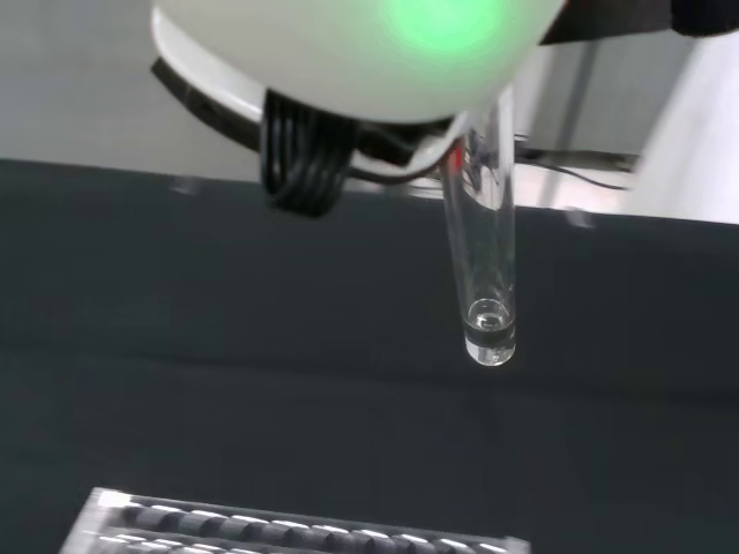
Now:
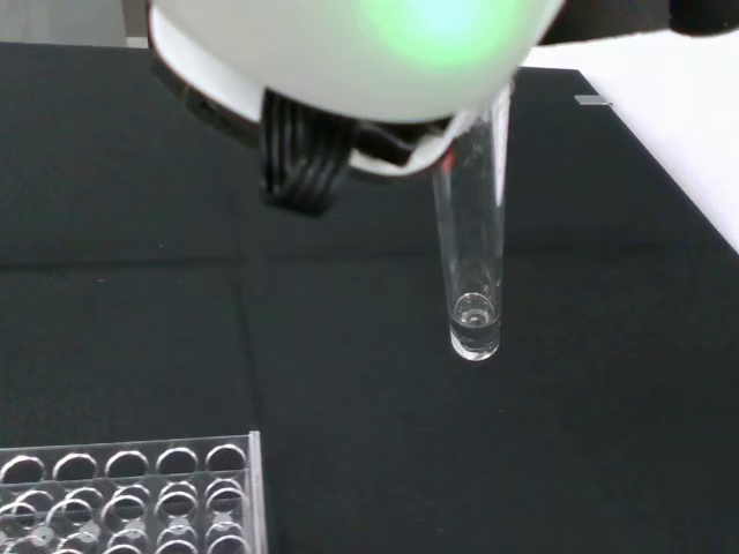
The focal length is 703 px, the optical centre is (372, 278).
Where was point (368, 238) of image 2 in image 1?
[616, 377]
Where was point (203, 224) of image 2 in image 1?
[463, 348]
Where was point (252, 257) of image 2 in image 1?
[506, 383]
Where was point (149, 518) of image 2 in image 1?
out of view
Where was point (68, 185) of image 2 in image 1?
[353, 304]
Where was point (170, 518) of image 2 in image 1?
out of view
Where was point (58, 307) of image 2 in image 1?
[347, 407]
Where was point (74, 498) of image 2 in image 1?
out of view
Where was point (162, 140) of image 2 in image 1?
[427, 272]
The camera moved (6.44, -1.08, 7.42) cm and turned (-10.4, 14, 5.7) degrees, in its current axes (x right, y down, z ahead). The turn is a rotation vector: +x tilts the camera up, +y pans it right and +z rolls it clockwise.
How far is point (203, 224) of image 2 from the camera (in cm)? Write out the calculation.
In image 1: (463, 348)
Lens distortion: small
Corrected for the turn = (463, 348) rotated by (10.4, -14, -5.7) degrees = (290, 219)
Parallax in x = 290 - 203 = 87 px
Pixels from centre = 290 - 372 = -82 px
Depth = (focal length · move right - pixels from centre · move ahead) / parallax = (703 · 6.44 - (-82) · 7.42) / 87 = (4527.32 - (-608.44)) / 87 = 5135.76 / 87 = 59.0 cm
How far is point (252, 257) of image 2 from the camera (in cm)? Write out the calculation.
In image 1: (506, 383)
Lens distortion: small
Corrected for the turn = (506, 383) rotated by (10.4, -14, -5.7) degrees = (335, 249)
Parallax in x = 335 - 252 = 83 px
Pixels from centre = 335 - 372 = -37 px
Depth = (focal length · move right - pixels from centre · move ahead) / parallax = (703 · 6.44 - (-37) · 7.42) / 83 = (4527.32 - (-274.54)) / 83 = 4801.86 / 83 = 57.9 cm
